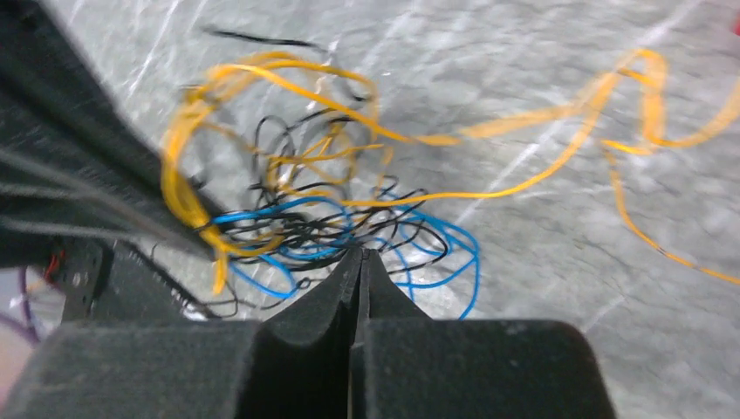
1. Depth check: which is nearer the camera, the spot at pixel <457, 132> or the spot at pixel <685, 129>? Reply in plain English.
The spot at pixel <685, 129> is in front.
2. Which is the closer of the two, the spot at pixel <487, 177> or the spot at pixel <328, 58>? Reply in plain English.
Looks like the spot at pixel <487, 177>.
3. Can you tell how far the spot at pixel <716, 165> is from the camera? Reply in plain English.
About 6.0 in from the camera.
4. The spot at pixel <456, 271> — depth? Reply in plain English.
About 7.9 in from the camera.
5. Find the distance between the spot at pixel <124, 276> and the camera. Reply in plain English.
The spot at pixel <124, 276> sits about 13.4 in away.
6. From the spot at pixel <716, 165>, how far is the spot at pixel <487, 177>? Reply in plain English.
The distance is about 3.6 in.
